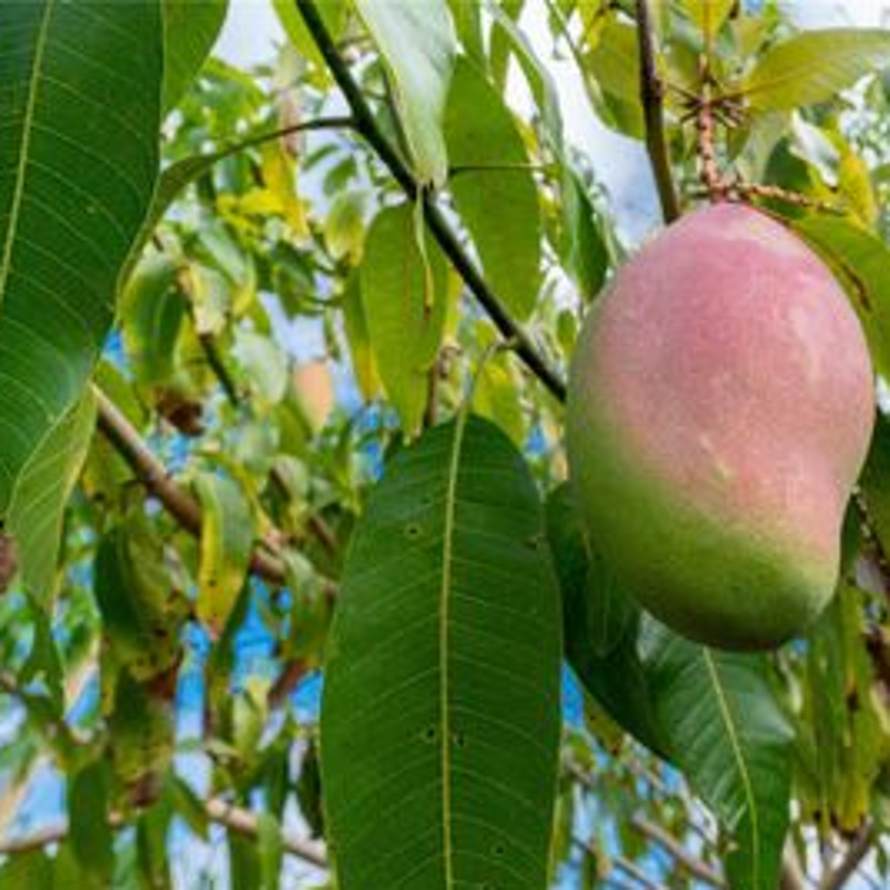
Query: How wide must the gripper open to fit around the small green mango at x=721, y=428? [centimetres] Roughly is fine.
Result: Roughly 8 cm
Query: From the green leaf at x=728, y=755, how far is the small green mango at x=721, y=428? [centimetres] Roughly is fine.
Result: Roughly 17 cm
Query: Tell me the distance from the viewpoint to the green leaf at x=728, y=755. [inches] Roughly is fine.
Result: Roughly 27 in
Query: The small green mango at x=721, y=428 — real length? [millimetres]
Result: Roughly 118 mm
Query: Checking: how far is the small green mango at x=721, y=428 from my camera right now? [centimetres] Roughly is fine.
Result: Roughly 55 cm
